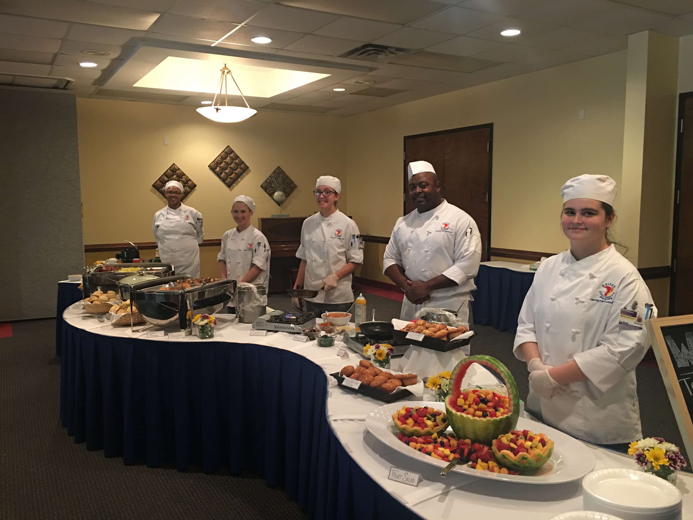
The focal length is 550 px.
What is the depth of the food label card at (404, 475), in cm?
134.2
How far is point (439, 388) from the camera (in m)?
1.823
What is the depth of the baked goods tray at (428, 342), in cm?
202.7
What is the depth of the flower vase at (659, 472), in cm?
124.0
